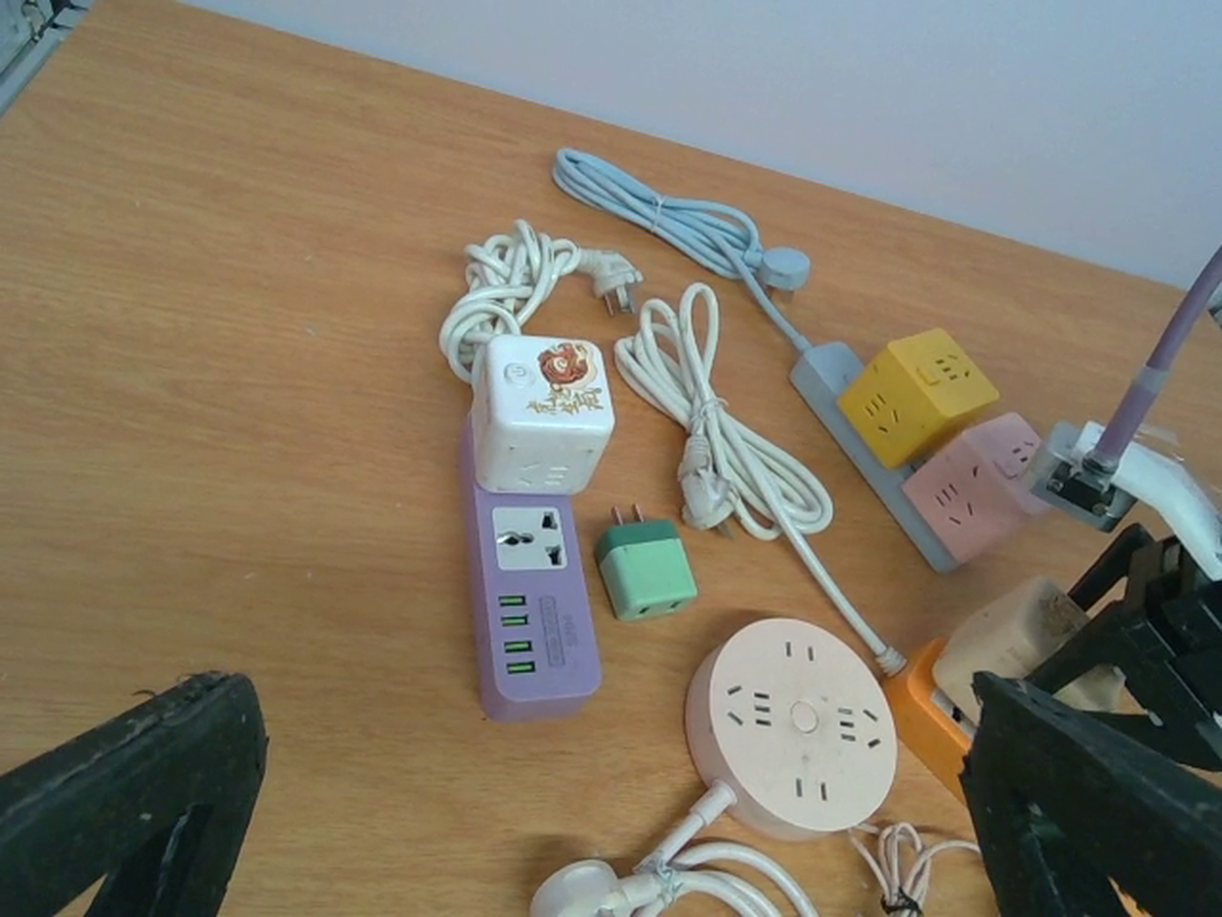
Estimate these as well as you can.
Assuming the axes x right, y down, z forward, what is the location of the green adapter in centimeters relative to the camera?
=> (1.7, 5.2, 38.2)
